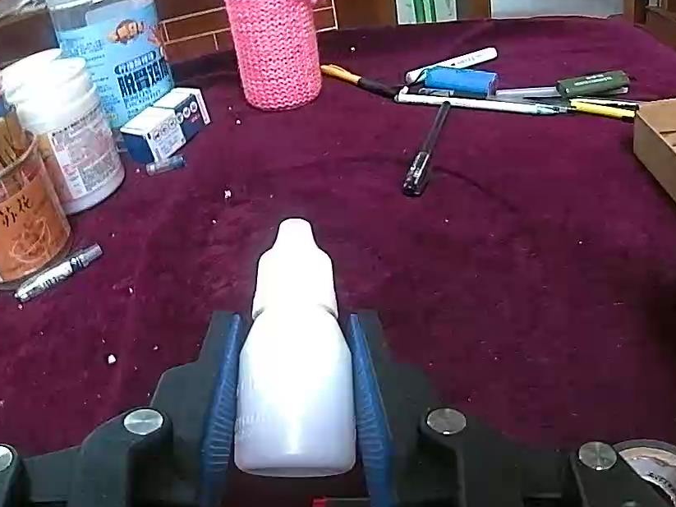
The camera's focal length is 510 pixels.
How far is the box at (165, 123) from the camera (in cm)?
46.0
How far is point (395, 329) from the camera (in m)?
0.238
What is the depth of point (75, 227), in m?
0.365
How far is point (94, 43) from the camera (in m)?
0.404
